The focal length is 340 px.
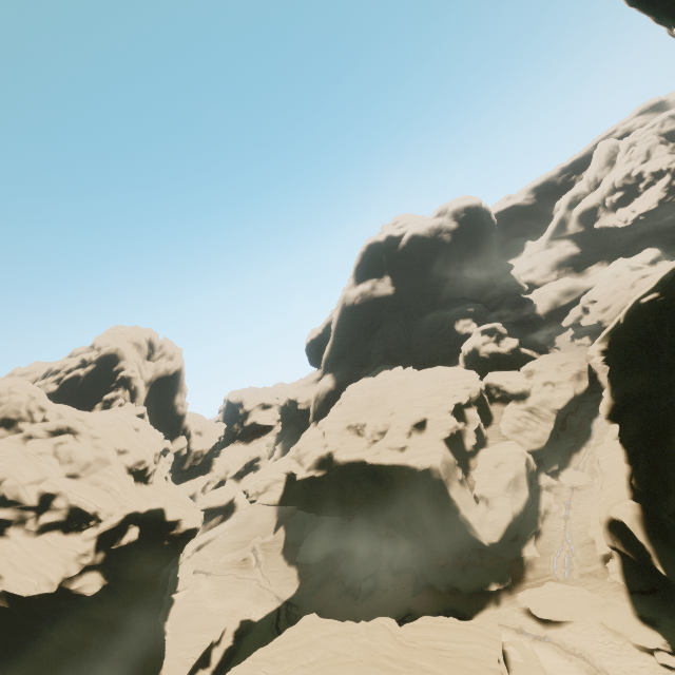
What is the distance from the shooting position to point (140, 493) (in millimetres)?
45719

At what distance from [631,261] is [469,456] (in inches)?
1774

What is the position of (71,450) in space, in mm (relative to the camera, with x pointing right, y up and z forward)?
(-34521, -14697, 43750)

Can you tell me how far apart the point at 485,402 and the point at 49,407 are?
6266 cm

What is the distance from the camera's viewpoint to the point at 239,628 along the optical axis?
151 ft

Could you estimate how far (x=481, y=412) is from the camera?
144 ft

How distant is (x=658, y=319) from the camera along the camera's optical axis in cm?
1786

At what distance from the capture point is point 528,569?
29.0 meters

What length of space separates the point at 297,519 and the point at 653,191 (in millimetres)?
85296

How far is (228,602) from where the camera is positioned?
5269cm

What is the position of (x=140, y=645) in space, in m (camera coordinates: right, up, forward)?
(-20.43, -32.05, 35.06)

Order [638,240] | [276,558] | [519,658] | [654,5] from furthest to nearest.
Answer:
[638,240], [276,558], [519,658], [654,5]

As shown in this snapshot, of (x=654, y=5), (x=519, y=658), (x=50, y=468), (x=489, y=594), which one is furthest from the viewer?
(x=50, y=468)

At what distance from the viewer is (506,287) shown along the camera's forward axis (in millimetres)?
70500

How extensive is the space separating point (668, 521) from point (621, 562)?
7244 millimetres

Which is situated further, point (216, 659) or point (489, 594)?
point (216, 659)

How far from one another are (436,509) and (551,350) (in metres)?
33.8

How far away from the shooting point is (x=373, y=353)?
231 feet

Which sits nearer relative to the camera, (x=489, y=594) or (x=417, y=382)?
(x=489, y=594)

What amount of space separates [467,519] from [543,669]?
1208cm

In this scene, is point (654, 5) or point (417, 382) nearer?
point (654, 5)

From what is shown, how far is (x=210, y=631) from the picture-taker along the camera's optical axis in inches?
1730

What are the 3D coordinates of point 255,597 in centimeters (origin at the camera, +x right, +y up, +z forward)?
(-1271, -4042, 5247)
